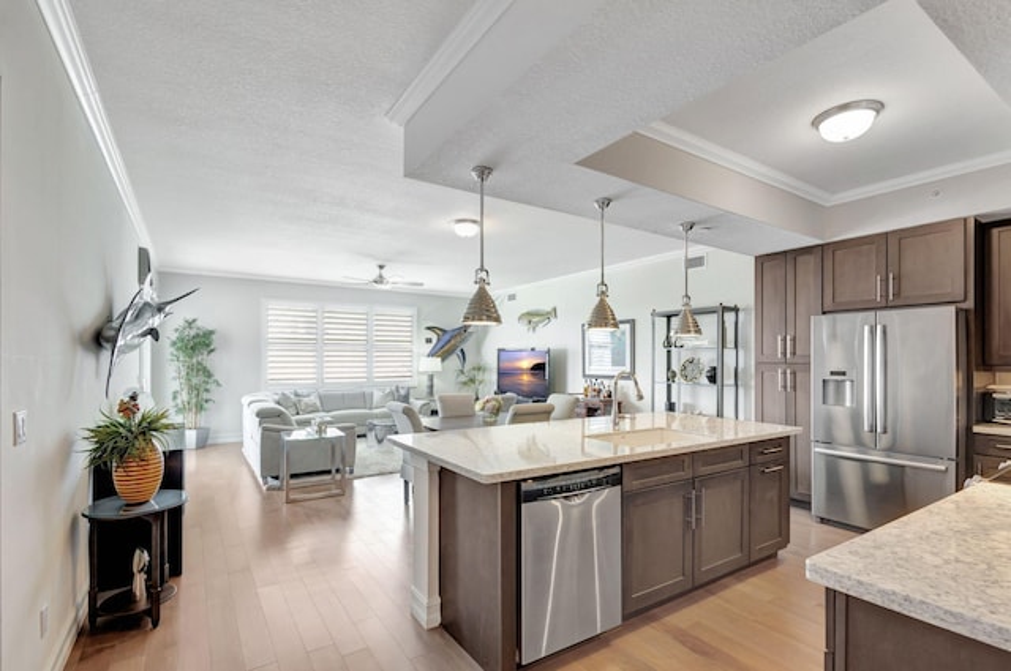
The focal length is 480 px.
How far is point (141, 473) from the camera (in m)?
2.516
